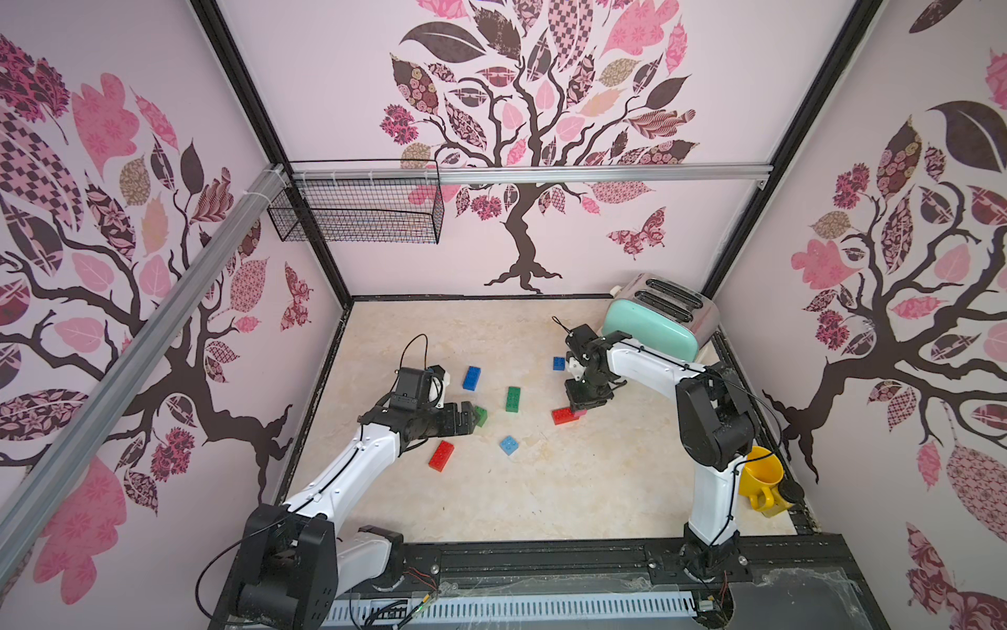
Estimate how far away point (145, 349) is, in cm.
55.7
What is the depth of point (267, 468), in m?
0.873
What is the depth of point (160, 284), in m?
0.611
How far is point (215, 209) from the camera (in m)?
0.728
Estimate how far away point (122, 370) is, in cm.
52.9
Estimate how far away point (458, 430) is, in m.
0.761
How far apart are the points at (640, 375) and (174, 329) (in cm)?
75.4
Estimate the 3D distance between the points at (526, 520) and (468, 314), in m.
0.626
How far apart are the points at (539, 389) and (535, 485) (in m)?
0.254
